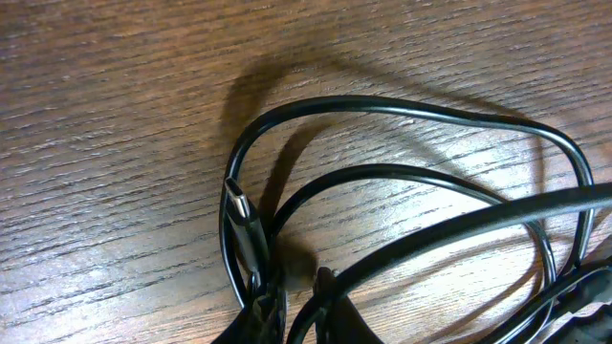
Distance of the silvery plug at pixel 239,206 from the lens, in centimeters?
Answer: 7.5
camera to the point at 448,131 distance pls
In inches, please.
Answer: 3.4
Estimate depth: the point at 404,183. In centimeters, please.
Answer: 9.0
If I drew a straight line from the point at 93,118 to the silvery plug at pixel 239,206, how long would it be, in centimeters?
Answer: 3.7
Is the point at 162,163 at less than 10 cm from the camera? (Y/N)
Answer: Y
